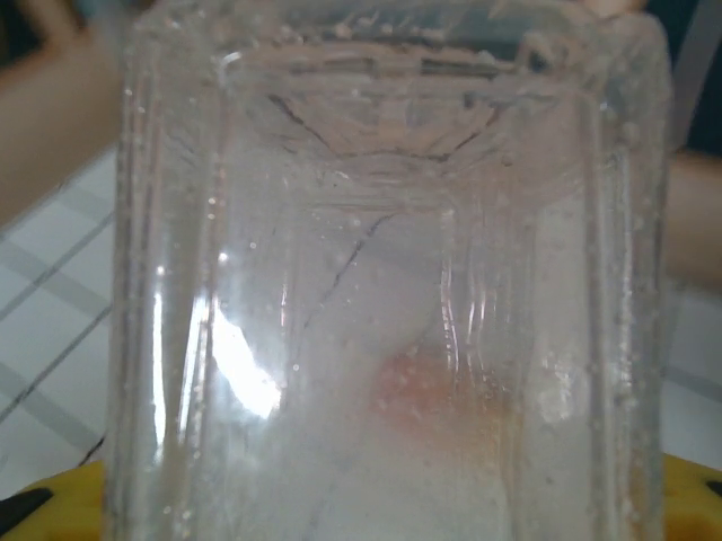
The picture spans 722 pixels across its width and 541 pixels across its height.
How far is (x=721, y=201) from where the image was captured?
15.64 inches

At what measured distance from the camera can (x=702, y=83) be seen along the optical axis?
0.340 metres

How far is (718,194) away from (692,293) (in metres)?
0.100

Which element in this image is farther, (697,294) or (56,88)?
(56,88)

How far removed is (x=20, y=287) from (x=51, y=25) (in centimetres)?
34.5

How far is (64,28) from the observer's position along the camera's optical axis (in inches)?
22.88

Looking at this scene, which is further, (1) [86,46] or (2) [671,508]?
(1) [86,46]

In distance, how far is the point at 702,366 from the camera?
0.394 meters

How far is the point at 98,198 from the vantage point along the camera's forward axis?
1.850 ft

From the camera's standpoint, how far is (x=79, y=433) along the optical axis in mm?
393

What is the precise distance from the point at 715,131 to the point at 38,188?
74.8 cm

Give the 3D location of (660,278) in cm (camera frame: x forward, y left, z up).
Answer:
(44.7, -30.4, -0.4)

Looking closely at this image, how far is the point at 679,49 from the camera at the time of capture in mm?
331

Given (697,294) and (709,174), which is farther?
(697,294)

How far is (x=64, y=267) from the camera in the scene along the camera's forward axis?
50.2 centimetres

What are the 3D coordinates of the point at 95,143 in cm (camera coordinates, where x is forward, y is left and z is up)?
(67.1, 40.3, 20.0)

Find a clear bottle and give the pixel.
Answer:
(384, 316)

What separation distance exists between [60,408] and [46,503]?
0.428m
